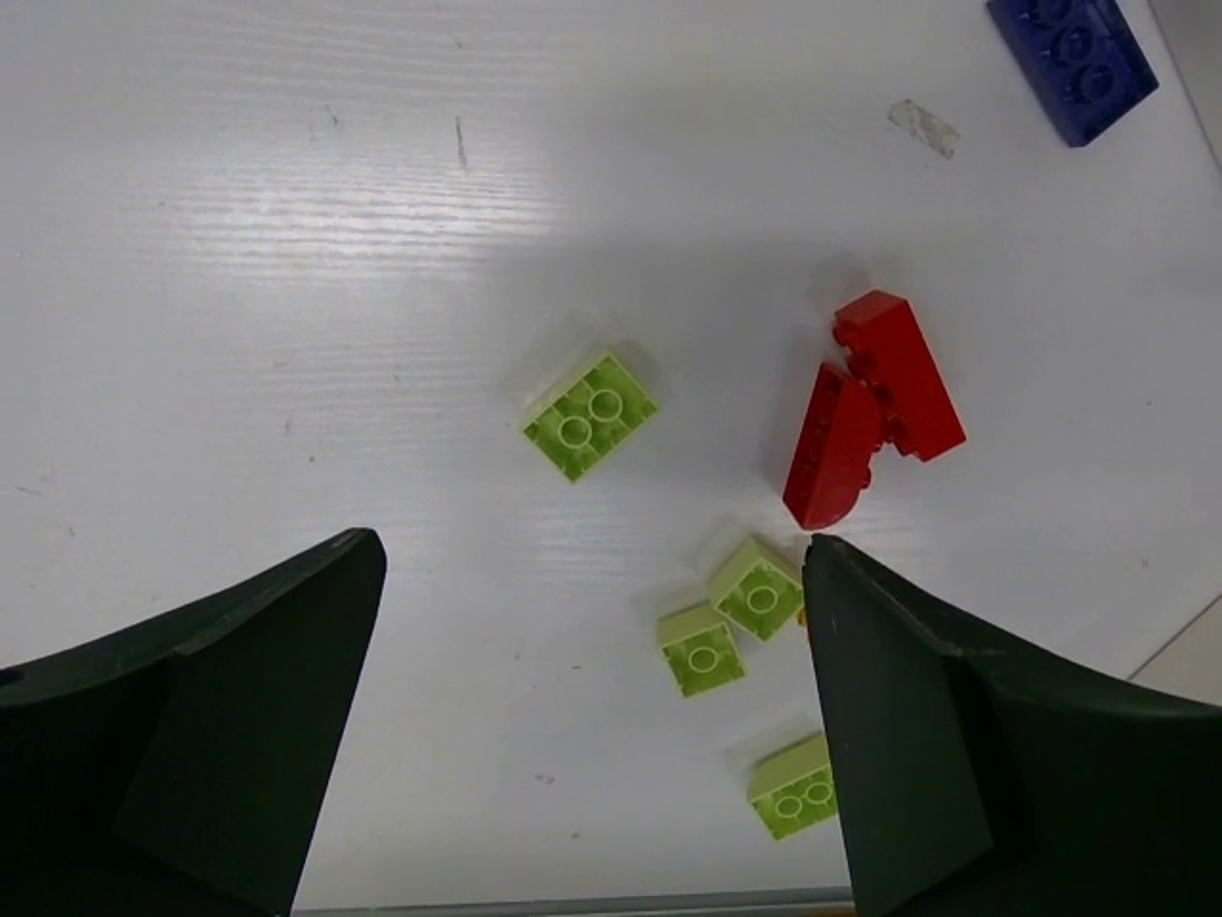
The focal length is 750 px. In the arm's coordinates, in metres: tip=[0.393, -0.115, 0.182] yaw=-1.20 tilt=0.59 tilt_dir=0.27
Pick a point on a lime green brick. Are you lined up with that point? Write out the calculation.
Lime green brick: at (604, 405)
Going straight down, the gripper lands at: (572, 395)
Error right in the image ~ 0.013 m
Error up in the image ~ -0.005 m
Image right, in the arm's axes = (cos(yaw), sin(yaw)) = (cos(-1.20), sin(-1.20)) = (0.362, -0.932)
Image up, in the arm's axes = (-sin(yaw), cos(yaw)) = (0.932, 0.362)
Move = error right * image right + error up * image up = 0.013 * (0.362, -0.932) + (-0.005) * (0.932, 0.362) = (0.000, -0.014) m
New position = tip + move = (0.393, -0.115) + (0.000, -0.014) = (0.393, -0.129) m
Length of the move = sqrt(0.000**2 + (-0.014)**2) = 0.014 m
Lined up (within 0.02 m)? 0.014 < 0.02, so yes
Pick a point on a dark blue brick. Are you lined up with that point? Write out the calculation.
Dark blue brick: at (1075, 48)
Going straight down, the gripper lands at: (572, 395)
Error right in the image ~ 0.182 m
Error up in the image ~ 0.125 m
Image right, in the arm's axes = (cos(yaw), sin(yaw)) = (cos(-1.20), sin(-1.20)) = (0.362, -0.932)
Image up, in the arm's axes = (-sin(yaw), cos(yaw)) = (0.932, 0.362)
Move = error right * image right + error up * image up = 0.182 * (0.362, -0.932) + 0.125 * (0.932, 0.362) = (0.182, -0.124) m
New position = tip + move = (0.393, -0.115) + (0.182, -0.124) = (0.575, -0.239) m
Length of the move = sqrt(0.182**2 + (-0.124)**2) = 0.220 m
Lined up (within 0.02 m)? 0.220 >= 0.02, so no
